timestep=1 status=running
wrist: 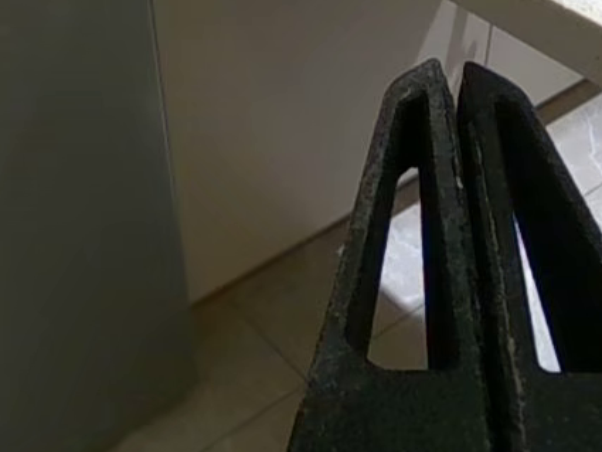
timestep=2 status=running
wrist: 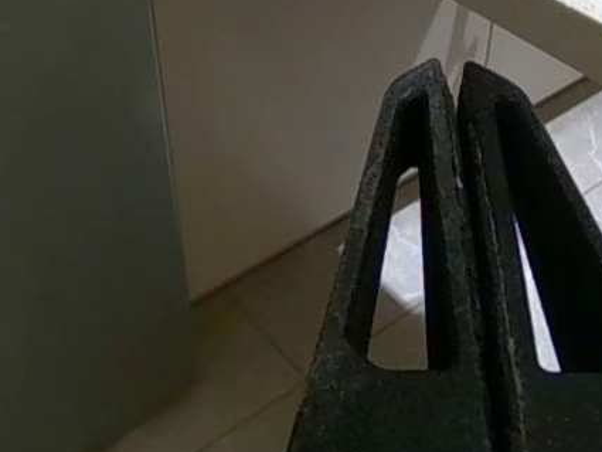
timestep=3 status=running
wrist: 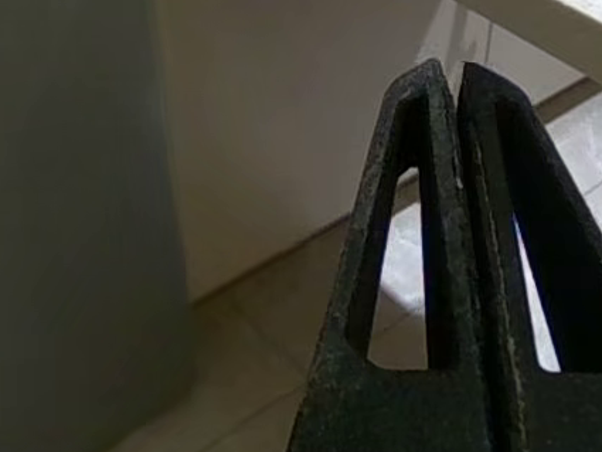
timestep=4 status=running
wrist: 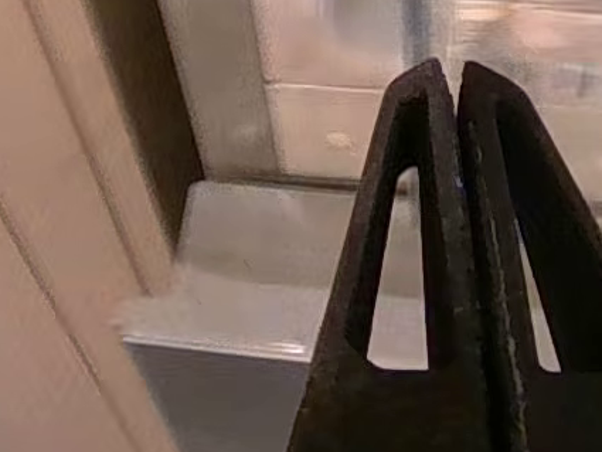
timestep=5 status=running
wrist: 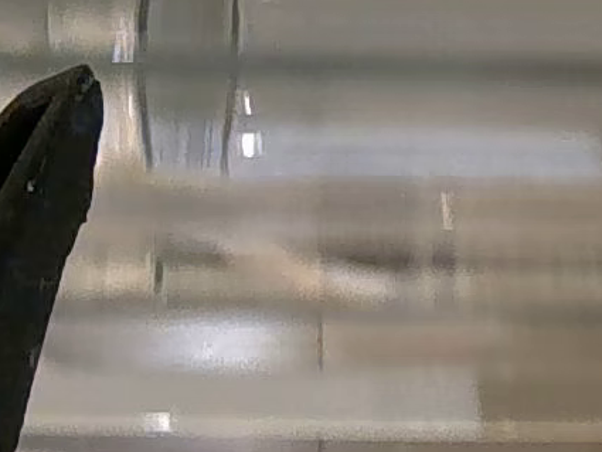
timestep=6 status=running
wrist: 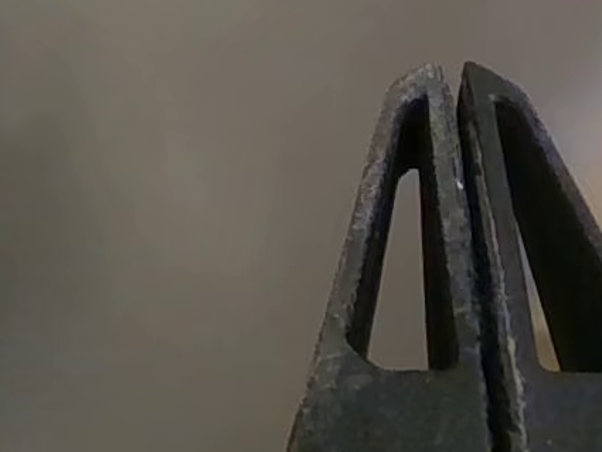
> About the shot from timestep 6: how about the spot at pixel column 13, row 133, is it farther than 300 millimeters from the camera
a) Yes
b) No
a
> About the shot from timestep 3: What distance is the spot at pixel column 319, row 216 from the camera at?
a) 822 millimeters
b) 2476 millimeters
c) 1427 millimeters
c
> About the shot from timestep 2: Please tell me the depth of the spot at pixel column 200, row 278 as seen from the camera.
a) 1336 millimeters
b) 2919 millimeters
a
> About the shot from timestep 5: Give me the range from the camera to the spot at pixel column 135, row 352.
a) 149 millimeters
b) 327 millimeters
b
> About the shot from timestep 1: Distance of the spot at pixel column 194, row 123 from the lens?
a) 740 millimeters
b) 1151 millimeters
b
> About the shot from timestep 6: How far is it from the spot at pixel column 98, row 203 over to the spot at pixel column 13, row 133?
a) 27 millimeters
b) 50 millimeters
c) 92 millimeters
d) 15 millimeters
c
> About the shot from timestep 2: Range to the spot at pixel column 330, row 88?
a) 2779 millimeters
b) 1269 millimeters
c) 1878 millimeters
b
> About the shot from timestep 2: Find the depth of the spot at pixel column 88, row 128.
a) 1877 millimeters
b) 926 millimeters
b
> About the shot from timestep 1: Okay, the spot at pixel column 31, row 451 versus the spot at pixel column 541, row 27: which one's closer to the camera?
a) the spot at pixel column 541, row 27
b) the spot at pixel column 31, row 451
a
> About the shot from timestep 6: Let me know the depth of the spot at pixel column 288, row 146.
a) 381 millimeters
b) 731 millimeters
b
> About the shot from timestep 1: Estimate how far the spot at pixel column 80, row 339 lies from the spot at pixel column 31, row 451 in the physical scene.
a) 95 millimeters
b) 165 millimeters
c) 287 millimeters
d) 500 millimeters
b
